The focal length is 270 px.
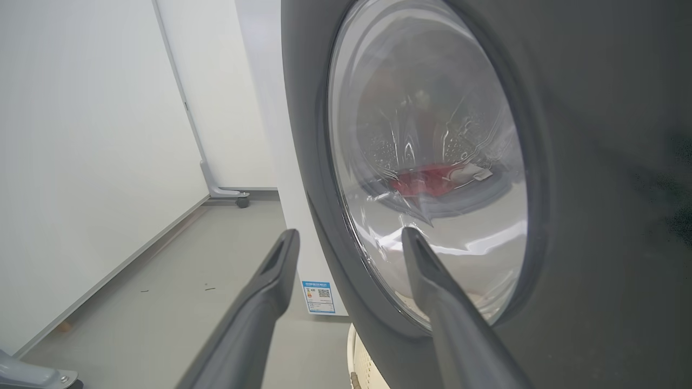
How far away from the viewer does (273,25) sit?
327 millimetres

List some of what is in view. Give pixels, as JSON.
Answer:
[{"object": "clothes", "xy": [426, 181]}, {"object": "door", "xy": [594, 162]}]
